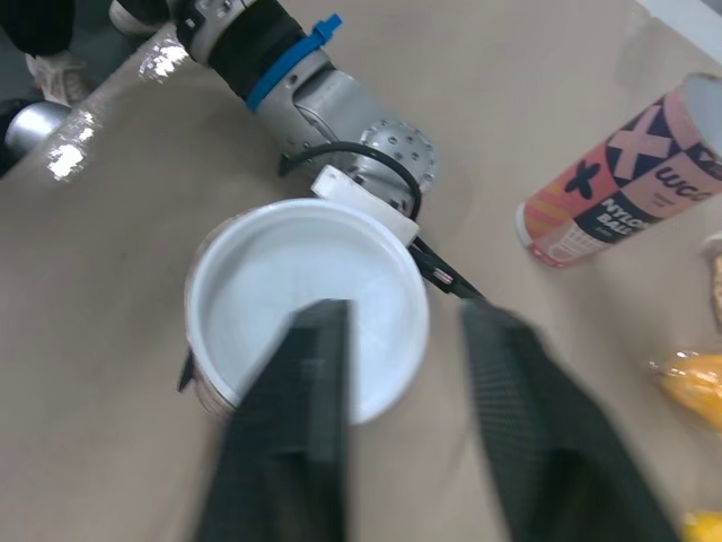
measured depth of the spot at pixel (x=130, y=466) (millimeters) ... 218
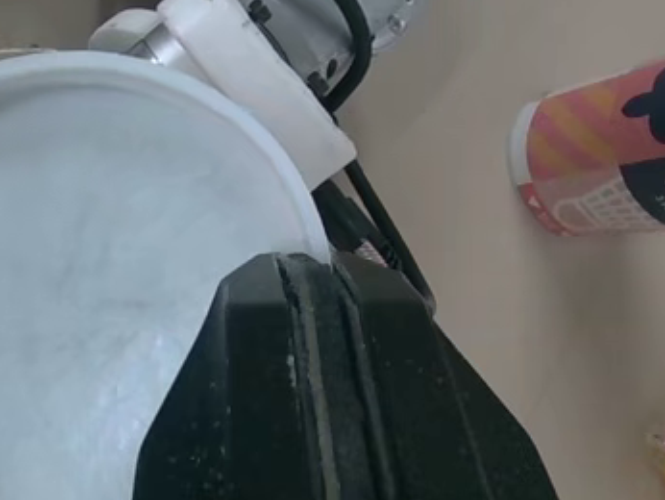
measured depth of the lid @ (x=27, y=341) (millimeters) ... 100
